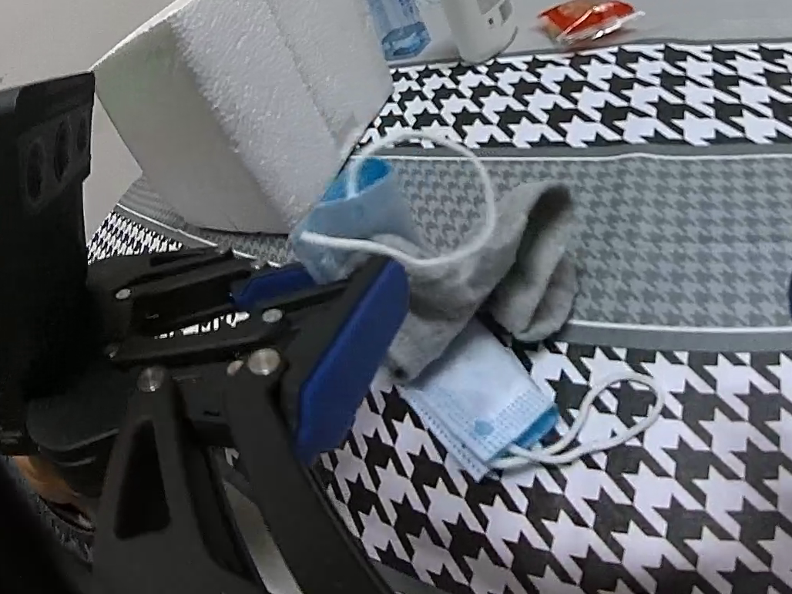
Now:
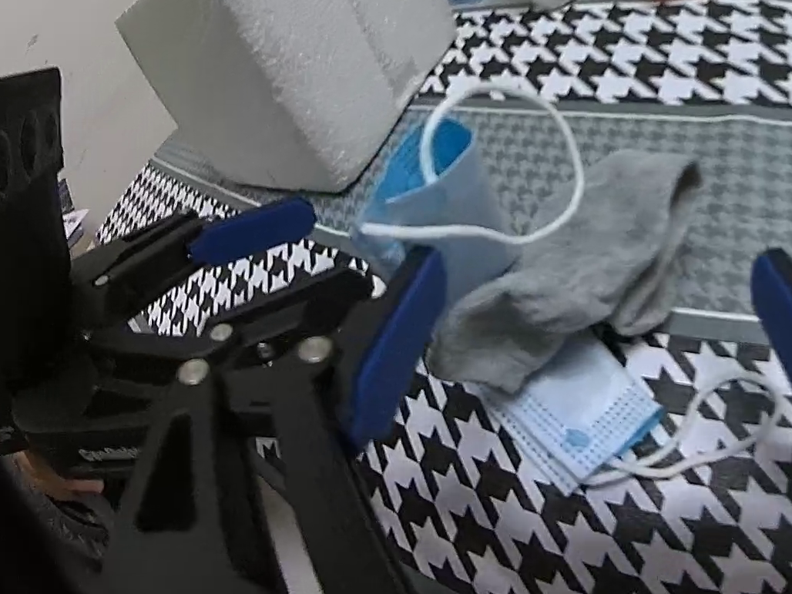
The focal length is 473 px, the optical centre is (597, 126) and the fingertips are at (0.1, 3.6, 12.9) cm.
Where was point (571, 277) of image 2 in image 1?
[457, 279]
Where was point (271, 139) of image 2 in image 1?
[230, 187]
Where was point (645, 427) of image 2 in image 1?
[544, 420]
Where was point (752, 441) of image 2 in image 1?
[640, 430]
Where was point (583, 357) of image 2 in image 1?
[485, 357]
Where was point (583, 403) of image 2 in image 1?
[489, 399]
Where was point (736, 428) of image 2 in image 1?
[626, 420]
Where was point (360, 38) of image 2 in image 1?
[306, 96]
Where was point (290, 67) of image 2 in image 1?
[245, 122]
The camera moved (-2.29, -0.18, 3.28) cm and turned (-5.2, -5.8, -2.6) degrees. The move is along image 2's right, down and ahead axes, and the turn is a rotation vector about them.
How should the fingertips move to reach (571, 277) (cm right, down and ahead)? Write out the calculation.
Same point in image 1: (457, 279)
Lens distortion: too large to triangulate
Estimated depth ~ 13.6 cm
Right of the camera ~ -0.8 cm
Down from the camera ~ 4.5 cm
Offset = (right, down, depth) - fingertips = (-0.8, 4.5, 13.6) - (0.1, 3.6, 12.9) = (-0.9, 0.9, 0.7) cm
Between the fingers? maybe
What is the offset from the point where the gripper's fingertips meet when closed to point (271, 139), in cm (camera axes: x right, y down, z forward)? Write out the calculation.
Same point in image 1: (230, 187)
Lens distortion: too large to triangulate
Estimated depth ~ 22.4 cm
Right of the camera ~ -18.7 cm
Down from the camera ~ 0.8 cm
Offset = (right, down, depth) - fingertips = (-18.7, 0.8, 22.4) - (0.1, 3.6, 12.9) = (-18.8, -2.8, 9.5) cm
Between the fingers? no
